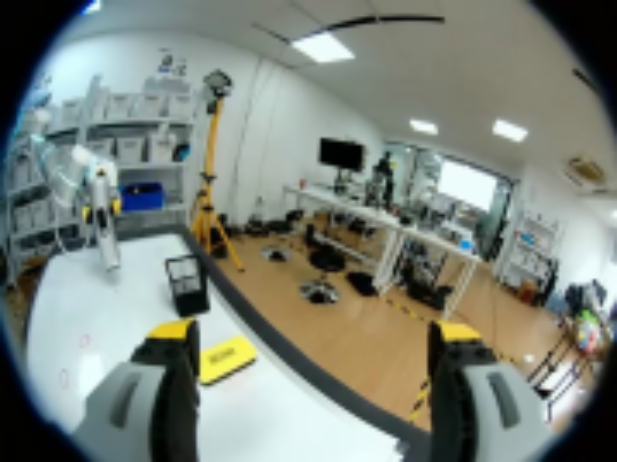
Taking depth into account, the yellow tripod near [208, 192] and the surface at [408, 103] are three hundred fifty-nine centimetres apart.
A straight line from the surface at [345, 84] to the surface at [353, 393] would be three hundred ninety-one centimetres long.
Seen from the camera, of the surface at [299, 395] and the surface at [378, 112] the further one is the surface at [378, 112].
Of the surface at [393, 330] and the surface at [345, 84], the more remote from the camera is the surface at [345, 84].
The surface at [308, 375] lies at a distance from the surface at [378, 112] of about four hundred eighty-three centimetres.
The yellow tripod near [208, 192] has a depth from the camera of one hundred sixty-five centimetres.
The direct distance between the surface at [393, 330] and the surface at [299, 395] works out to one hundred fifty centimetres.
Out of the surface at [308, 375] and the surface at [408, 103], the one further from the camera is the surface at [408, 103].
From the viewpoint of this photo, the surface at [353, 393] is twenty-six centimetres away.
